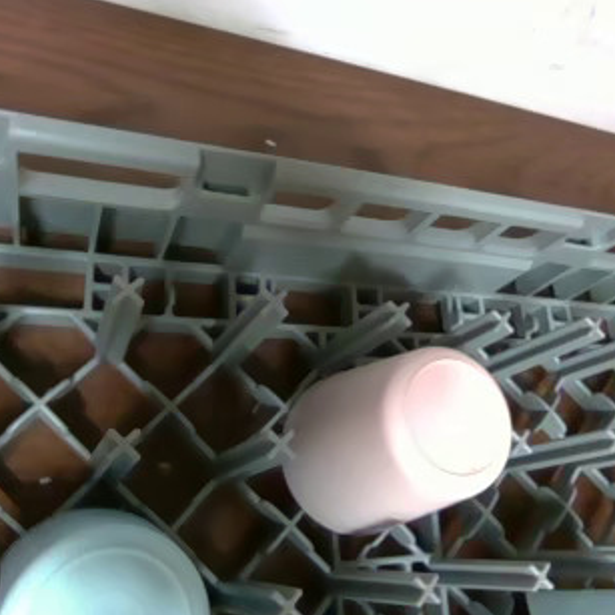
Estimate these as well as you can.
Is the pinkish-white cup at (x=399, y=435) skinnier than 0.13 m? yep
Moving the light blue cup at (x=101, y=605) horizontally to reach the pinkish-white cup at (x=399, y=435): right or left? right
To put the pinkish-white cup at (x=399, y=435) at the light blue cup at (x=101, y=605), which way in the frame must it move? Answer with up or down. down
